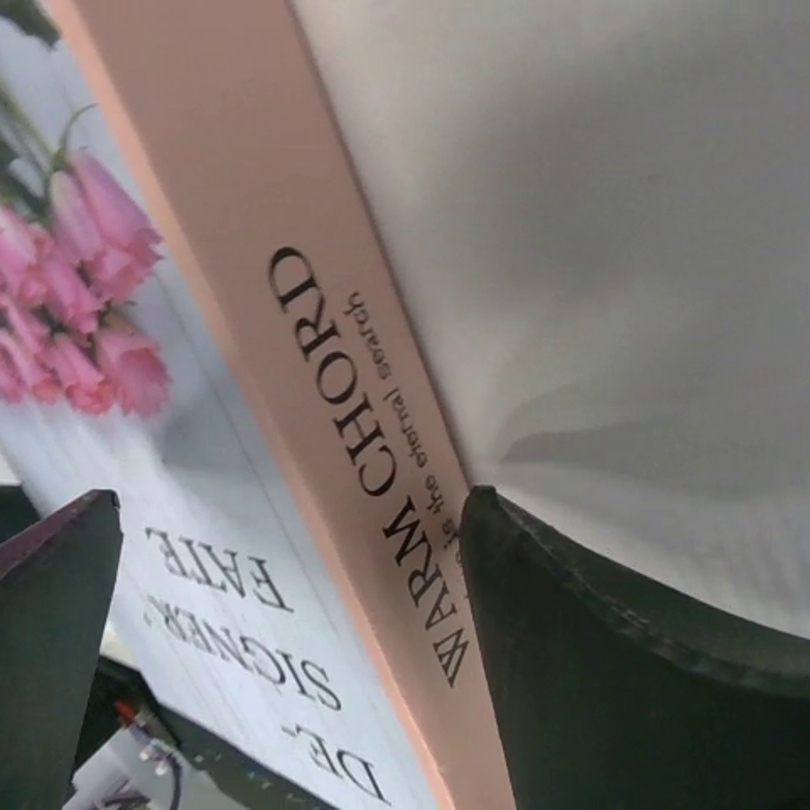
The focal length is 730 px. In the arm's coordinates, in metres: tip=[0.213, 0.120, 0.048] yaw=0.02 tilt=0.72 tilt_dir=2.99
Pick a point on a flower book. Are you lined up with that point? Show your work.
Flower book: pixel (90, 172)
Going straight down, the gripper lands at: (290, 485)
Offset right in the picture ≈ -0.037 m
Offset up in the picture ≈ 0.059 m
Picture right, in the arm's axes = (cos(yaw), sin(yaw)) = (cos(0.02), sin(0.02)) = (1.000, 0.020)
Picture up, in the arm's axes = (-sin(yaw), cos(yaw)) = (-0.020, 1.000)
Move = offset right × picture right + offset up × picture up = -0.037 × (1.000, 0.020) + 0.059 × (-0.020, 1.000) = (-0.038, 0.058) m
New position = tip + move = (0.213, 0.120) + (-0.038, 0.058) = (0.175, 0.178) m
Distance to move = √((-0.038)² + 0.058²) = 0.069 m
Lined up (within 0.02 m)? 0.069 ≥ 0.02, so no
